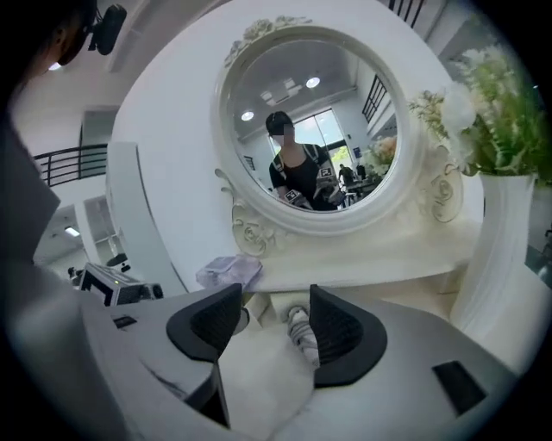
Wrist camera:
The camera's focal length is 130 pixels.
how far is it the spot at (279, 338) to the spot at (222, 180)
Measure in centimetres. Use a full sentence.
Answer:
The segment joining the spot at (279, 338) and the spot at (222, 180) has a length of 44.4 centimetres.
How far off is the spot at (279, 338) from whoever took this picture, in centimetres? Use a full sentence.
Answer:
Measured from the camera, the spot at (279, 338) is 21.8 centimetres away.
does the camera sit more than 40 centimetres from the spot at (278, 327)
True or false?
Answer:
False
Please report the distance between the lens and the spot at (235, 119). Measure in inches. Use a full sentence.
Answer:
The spot at (235, 119) is at a depth of 13.0 inches.
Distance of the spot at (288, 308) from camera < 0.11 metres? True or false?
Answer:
False
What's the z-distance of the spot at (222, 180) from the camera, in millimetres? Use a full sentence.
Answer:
From where the picture was taken, the spot at (222, 180) is about 382 millimetres away.
